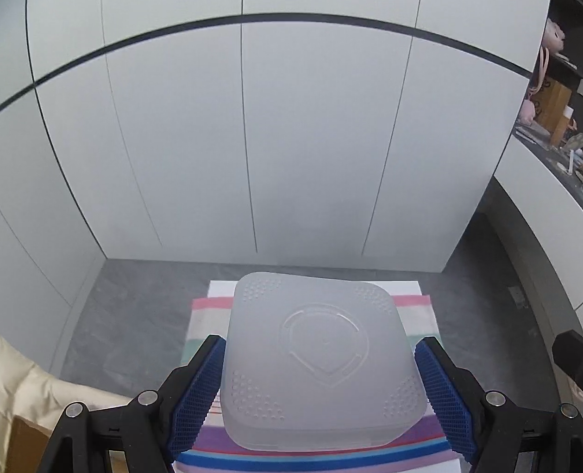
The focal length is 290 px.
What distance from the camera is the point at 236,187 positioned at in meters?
1.029

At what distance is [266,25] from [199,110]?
340mm

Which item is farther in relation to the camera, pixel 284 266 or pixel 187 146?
pixel 284 266

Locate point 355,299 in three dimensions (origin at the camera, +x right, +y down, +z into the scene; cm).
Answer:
(3.1, 3.0, 13.3)

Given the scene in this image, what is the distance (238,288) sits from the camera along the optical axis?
0.133 metres

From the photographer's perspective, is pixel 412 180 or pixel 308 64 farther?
pixel 412 180

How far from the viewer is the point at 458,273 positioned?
1.284 metres

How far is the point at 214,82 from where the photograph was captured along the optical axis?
0.751 meters

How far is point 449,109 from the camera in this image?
29.10 inches

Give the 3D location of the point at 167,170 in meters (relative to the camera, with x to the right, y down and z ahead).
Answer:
(-0.464, -0.254, 0.979)

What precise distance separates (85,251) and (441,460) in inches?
64.19

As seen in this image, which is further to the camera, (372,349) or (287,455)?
(287,455)

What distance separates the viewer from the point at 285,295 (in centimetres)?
13.2

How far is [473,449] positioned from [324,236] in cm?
113.2

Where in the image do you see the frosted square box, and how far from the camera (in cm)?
[316,359], 10.6 cm

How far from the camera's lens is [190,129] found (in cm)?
86.6

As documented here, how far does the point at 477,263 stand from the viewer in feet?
4.386

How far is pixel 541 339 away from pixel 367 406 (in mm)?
1582
